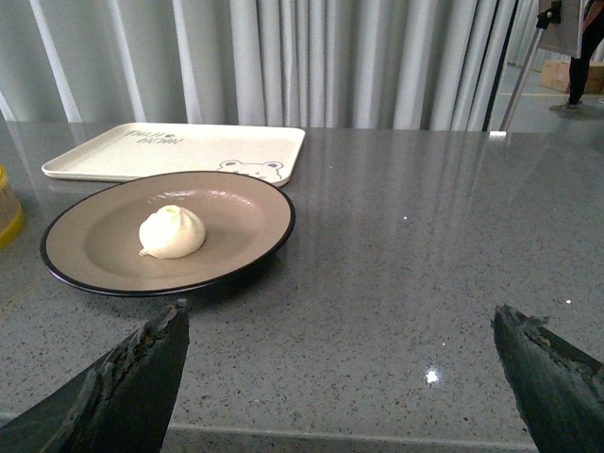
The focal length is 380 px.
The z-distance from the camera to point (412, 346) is 28cm.
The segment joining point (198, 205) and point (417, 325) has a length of 27cm.
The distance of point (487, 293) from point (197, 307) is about 25cm.
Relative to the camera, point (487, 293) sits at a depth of 33cm.
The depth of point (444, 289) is 34cm.
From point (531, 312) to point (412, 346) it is 11cm.
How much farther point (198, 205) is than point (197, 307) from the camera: 11cm.
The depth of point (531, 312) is 31cm.
